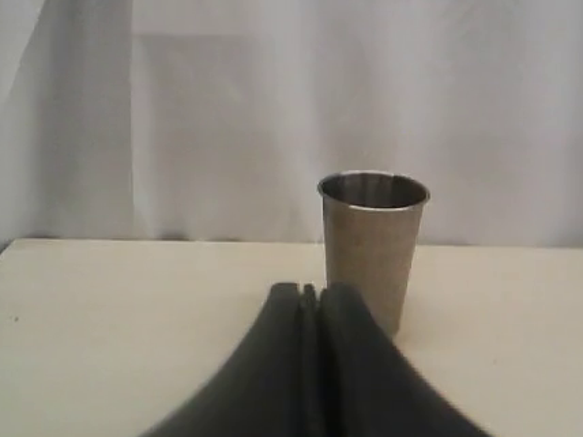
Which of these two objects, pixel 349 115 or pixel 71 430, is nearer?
pixel 71 430

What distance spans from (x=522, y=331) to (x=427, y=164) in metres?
0.21

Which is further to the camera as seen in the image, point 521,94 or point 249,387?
point 521,94

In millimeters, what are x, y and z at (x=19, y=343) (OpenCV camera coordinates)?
(-210, 96, 541)

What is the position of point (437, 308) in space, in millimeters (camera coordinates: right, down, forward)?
(130, 80, 596)

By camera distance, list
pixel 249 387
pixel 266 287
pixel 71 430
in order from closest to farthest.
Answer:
pixel 249 387
pixel 71 430
pixel 266 287

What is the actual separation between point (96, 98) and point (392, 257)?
1.127ft

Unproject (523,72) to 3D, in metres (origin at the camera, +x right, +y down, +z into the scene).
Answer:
(0.233, -0.146, 0.658)

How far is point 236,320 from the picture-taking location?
57.4 centimetres

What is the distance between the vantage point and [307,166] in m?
0.69

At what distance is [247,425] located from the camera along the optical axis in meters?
0.07

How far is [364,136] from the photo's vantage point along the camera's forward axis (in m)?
0.68

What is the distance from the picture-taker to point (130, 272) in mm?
655

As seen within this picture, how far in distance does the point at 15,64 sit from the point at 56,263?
0.640ft

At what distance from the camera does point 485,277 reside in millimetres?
654

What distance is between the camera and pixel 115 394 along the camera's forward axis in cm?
48.1

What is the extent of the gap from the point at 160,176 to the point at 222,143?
74 millimetres

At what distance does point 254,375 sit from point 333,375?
0.01 meters

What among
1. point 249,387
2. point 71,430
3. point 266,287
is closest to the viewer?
point 249,387

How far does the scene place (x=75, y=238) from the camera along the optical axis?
72.9cm

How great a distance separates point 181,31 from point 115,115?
0.11m

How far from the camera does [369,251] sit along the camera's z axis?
50.8 centimetres

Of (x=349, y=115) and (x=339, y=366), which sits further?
(x=349, y=115)
